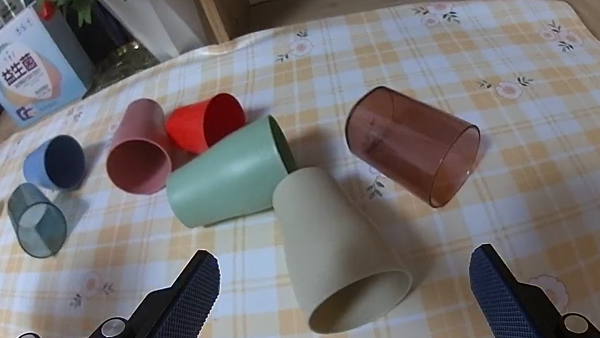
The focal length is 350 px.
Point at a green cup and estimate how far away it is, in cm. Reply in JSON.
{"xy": [235, 179], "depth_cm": 26.0}
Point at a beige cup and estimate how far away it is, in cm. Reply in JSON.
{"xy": [348, 278], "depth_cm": 18.0}
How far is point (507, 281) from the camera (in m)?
0.09
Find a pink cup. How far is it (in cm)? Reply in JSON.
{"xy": [138, 163], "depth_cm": 34.3}
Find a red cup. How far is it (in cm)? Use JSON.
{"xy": [198, 125], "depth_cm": 30.7}
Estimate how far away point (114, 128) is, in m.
0.43
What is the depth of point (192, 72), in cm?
45.5
